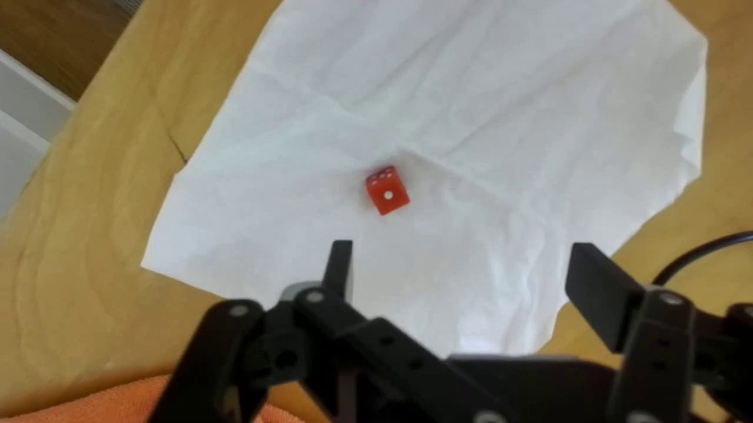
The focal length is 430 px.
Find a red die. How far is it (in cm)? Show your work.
Position in the image: (385, 188)
Edges: (377, 172), (395, 209)
Size in the image = sqrt((395 - 377)**2 + (209 - 172)**2) = 41 px
Real size ~ 1.8 cm
Distance from the camera = focal length * real size / size in the image = 430 * 1.8 / 41 = 18.9 cm
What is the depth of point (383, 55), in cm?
17.9
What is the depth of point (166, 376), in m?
0.227
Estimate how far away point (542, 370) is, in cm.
9.2
